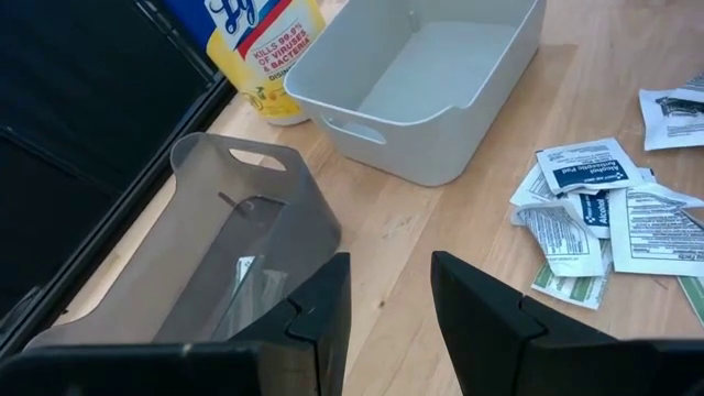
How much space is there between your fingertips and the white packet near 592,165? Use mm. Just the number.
188

